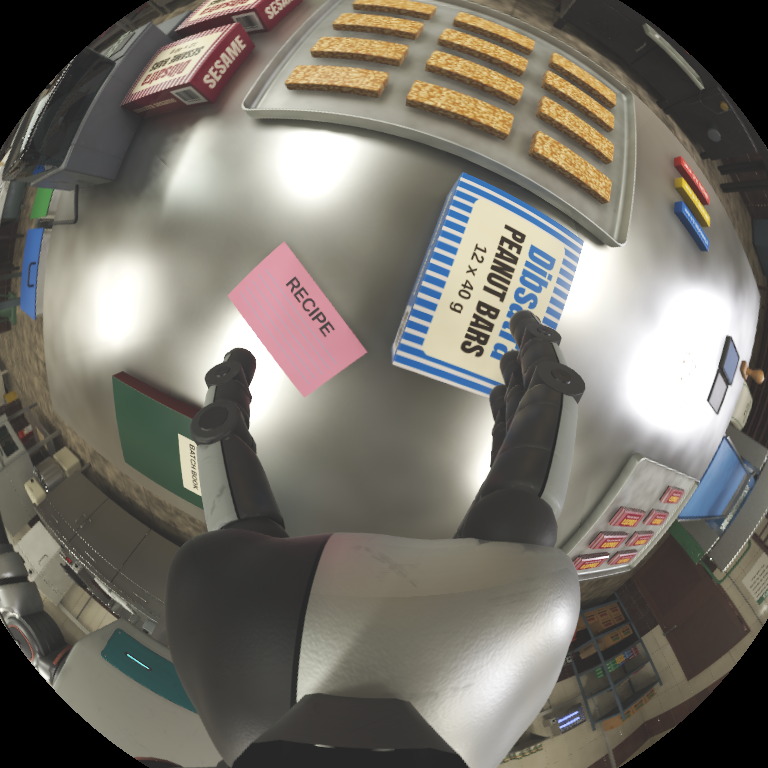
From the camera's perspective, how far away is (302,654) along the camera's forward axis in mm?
18

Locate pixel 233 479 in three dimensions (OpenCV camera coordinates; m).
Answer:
(-0.043, 0.027, 0.066)

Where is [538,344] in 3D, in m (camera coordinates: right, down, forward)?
(0.057, -0.014, 0.088)

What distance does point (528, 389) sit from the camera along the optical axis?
78mm

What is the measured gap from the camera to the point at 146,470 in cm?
27.6

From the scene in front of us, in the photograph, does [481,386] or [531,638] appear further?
[481,386]

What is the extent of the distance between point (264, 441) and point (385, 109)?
0.365m

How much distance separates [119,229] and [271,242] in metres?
0.253

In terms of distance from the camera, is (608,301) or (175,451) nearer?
(608,301)

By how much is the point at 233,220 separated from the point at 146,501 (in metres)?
2.576

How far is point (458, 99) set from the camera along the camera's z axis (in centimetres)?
14.3

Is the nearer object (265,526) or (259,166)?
(265,526)

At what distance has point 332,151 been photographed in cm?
18.0

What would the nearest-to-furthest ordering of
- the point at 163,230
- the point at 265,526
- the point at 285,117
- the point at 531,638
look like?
1. the point at 531,638
2. the point at 265,526
3. the point at 285,117
4. the point at 163,230

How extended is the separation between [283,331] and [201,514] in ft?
1.087

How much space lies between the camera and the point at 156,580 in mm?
1068

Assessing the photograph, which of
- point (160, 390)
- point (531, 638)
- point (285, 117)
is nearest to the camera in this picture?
point (531, 638)

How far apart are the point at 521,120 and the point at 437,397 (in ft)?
1.017

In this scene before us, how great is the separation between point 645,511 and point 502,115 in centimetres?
67.0

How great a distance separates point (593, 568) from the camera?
379 millimetres

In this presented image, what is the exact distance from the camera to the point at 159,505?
152.1 cm

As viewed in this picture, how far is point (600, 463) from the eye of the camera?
0.283 metres

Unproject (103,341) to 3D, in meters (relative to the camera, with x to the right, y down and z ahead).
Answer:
(-0.403, -0.061, 0.237)
